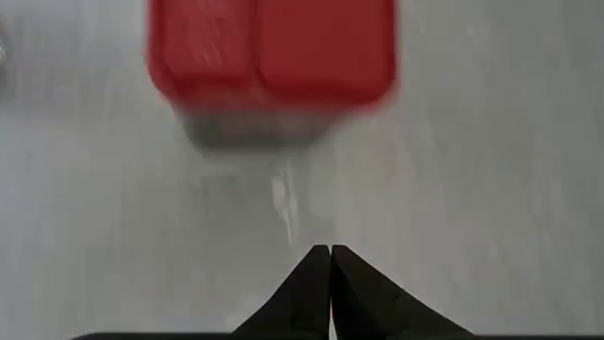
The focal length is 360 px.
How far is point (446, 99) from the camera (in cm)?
19.2
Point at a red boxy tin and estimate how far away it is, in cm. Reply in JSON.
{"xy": [266, 65], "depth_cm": 8.7}
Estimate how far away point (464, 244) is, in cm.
19.6
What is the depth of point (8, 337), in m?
0.151
